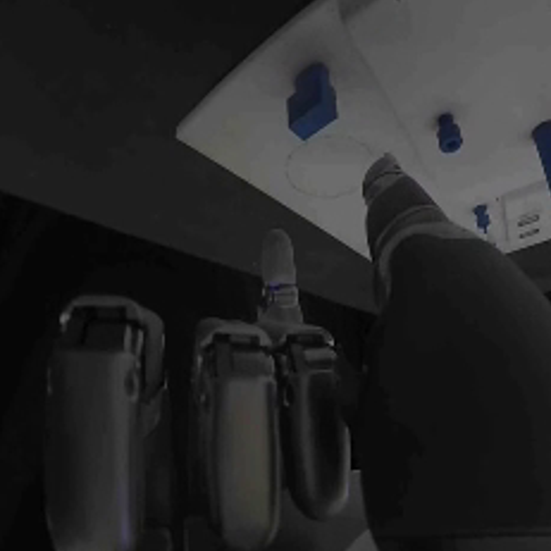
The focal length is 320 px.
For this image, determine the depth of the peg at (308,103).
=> Close to 14.2 cm.
